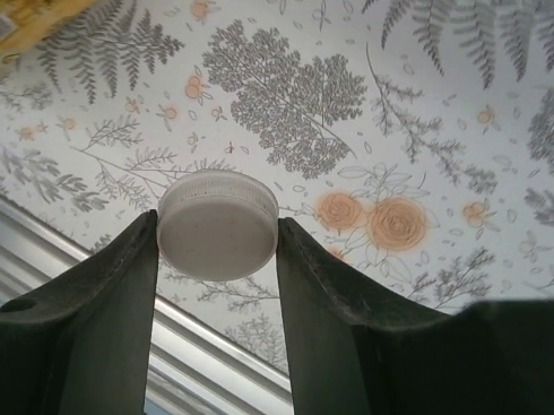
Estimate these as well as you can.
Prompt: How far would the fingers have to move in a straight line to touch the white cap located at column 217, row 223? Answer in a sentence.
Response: Right now, the white cap located at column 217, row 223 is 13 millimetres from the gripper tips.

